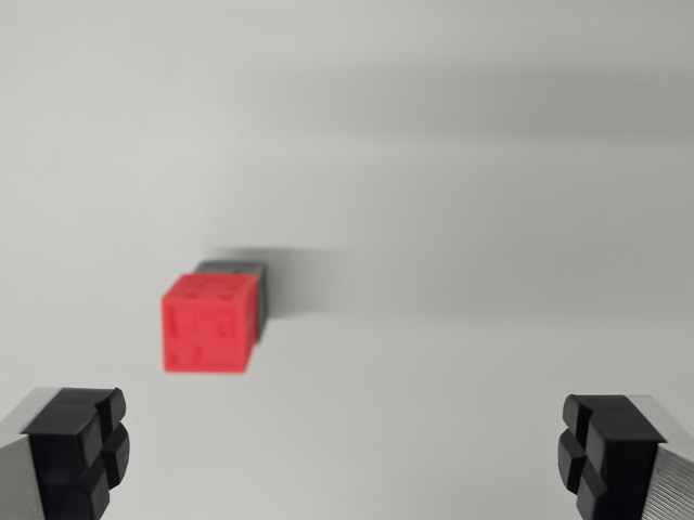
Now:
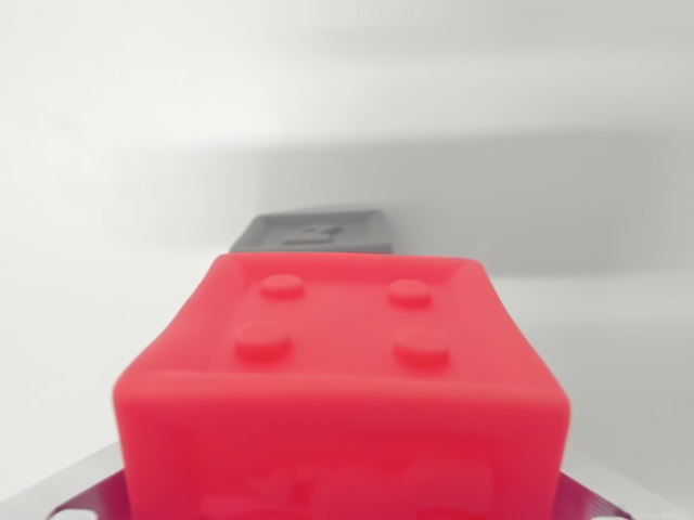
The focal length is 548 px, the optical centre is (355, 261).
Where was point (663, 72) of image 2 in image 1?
[397, 203]
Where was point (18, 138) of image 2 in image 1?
[84, 218]
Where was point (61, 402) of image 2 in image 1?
[94, 354]
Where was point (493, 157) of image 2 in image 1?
[319, 238]
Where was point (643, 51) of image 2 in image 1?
[387, 193]
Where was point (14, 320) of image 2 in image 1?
[73, 309]
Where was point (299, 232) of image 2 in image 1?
[220, 271]
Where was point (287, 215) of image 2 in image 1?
[217, 261]
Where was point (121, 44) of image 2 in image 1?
[139, 178]
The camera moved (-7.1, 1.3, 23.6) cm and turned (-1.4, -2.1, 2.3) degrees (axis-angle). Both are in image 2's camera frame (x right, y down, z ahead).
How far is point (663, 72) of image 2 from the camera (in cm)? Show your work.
Same point in image 1: (397, 203)
Lens distortion: small
Without the rotation = (397, 203) rotated by (1.4, 2.1, -2.3) degrees = (415, 187)
Parallax in x = 415 - 663 = -248 px
Pixels from centre = 415 - 355 = 60 px
Depth = (focal length · move right - pixels from centre · move ahead) / parallax = (548 · (-7.1) - 60 · 23.6) / (-248) = (-3890.8 - 1416) / (-248) = -5306.8 / (-248) = 21.4 cm
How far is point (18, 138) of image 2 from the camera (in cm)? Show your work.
Same point in image 1: (84, 218)
Lens distortion: small
Without the rotation = (84, 218) rotated by (1.4, 2.1, -2.3) degrees = (106, 216)
Parallax in x = 106 - 18 = 88 px
Pixels from centre = 106 - 355 = -249 px
Depth = (focal length · move right - pixels from centre · move ahead) / parallax = (548 · (-7.1) - (-249) · 23.6) / 88 = (-3890.8 - (-5876.4)) / 88 = 1985.6 / 88 = 22.6 cm
